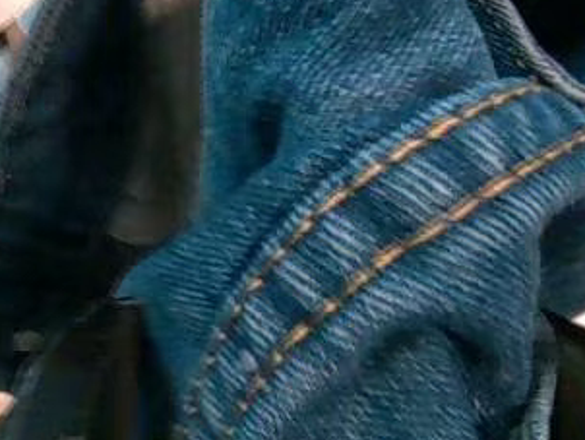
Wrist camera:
Q1. Find the depth of pixel <266, 264>. Spell it out.
A1. Eight centimetres

Q2. Say the depth of pixel <258, 229>. Spell it out.
A2. Nine centimetres

Q3. Would you say pixel <235, 61> sits under 16 centimetres away from the camera? Return a boolean.
A3. True

Q4. camera to pixel <308, 57> distance pls
Spell it out.
A4. Nine centimetres

Q5. I want to know how far pixel <343, 437> is from the camera. Spell it out.
A5. Eight centimetres

Q6. How far are pixel <235, 61> and pixel <308, 57> from each other? Spell it out.
A6. One centimetre

